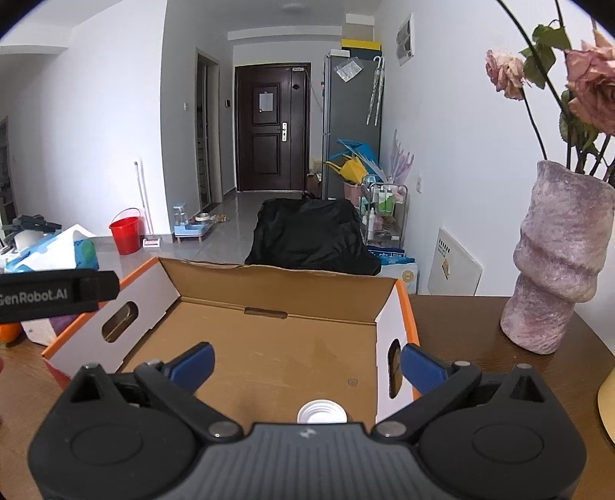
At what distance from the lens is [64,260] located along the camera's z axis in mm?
271

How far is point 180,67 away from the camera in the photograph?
2091 millimetres

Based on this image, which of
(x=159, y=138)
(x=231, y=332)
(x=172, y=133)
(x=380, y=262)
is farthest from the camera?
(x=172, y=133)

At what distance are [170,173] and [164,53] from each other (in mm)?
1232

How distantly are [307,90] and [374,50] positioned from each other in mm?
1842

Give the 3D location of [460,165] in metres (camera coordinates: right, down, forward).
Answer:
(0.640, -0.476, 1.022)

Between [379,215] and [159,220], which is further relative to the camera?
[159,220]

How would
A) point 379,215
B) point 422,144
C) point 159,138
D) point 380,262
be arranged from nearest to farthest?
point 380,262, point 422,144, point 379,215, point 159,138

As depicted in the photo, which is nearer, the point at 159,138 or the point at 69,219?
the point at 159,138

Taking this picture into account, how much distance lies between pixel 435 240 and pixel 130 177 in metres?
2.639

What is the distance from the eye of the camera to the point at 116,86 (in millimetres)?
1778

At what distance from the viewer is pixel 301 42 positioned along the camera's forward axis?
3262 mm

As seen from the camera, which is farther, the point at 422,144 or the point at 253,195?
the point at 253,195

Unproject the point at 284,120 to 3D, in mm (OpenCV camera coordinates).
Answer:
(-376, -2451, 3960)

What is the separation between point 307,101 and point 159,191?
277.9 cm

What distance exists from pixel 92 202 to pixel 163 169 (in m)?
0.995

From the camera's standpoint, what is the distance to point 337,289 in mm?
344

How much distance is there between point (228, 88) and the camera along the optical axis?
11.570 ft

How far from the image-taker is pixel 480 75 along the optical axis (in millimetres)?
723

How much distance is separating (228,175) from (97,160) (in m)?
2.189

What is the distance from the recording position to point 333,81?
88.63 inches

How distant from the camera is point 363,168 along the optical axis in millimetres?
2277

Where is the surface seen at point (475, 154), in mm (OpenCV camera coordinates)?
(640, -476, 891)
